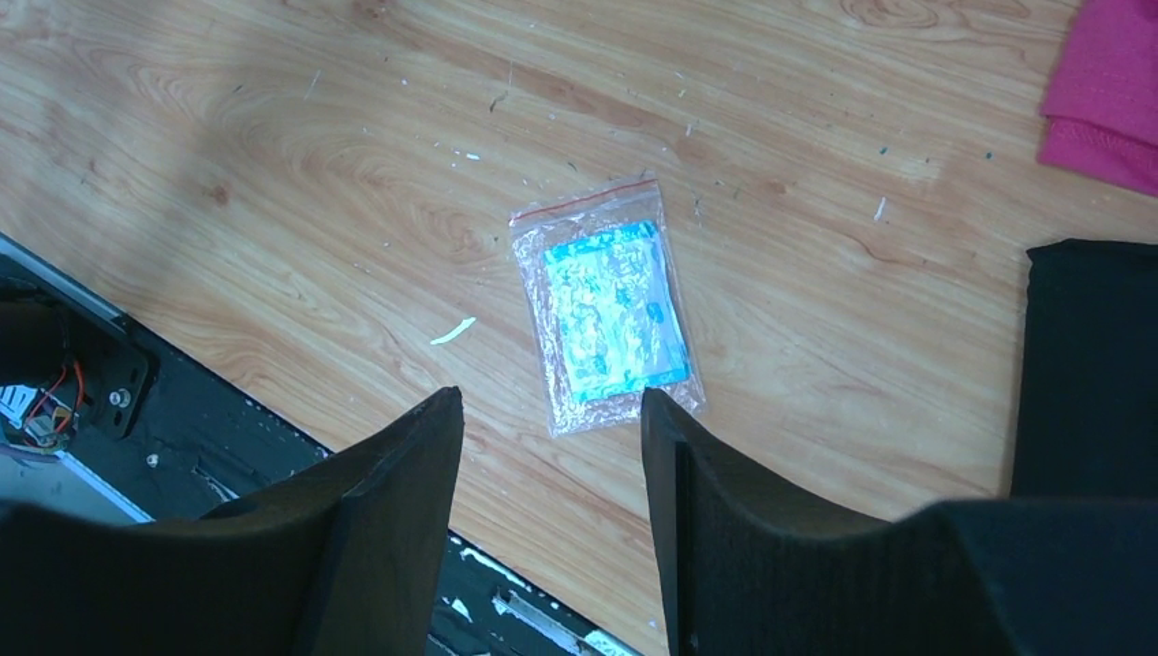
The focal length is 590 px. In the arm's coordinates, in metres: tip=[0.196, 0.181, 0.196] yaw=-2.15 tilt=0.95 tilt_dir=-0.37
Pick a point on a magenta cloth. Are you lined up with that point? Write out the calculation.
Magenta cloth: pixel (1099, 108)
Spot straight below the gripper: (656, 376)
Gap right in the picture ≈ 0.196 m
Gap up in the picture ≈ 0.117 m
Picture right, in the arm's axes = (cos(yaw), sin(yaw)) = (cos(-2.15), sin(-2.15)) = (-0.547, -0.837)
Picture up, in the arm's axes = (-sin(yaw), cos(yaw)) = (0.837, -0.547)
Move = gap right × picture right + gap up × picture up = 0.196 × (-0.547, -0.837) + 0.117 × (0.837, -0.547) = (-0.009, -0.228) m
Target = tip + move = (0.196, 0.181) + (-0.009, -0.228) = (0.187, -0.047) m
Length of the move = √((-0.009)² + (-0.228)²) = 0.228 m
Lined up (within 0.02 m)? 0.228 ≥ 0.02, so no
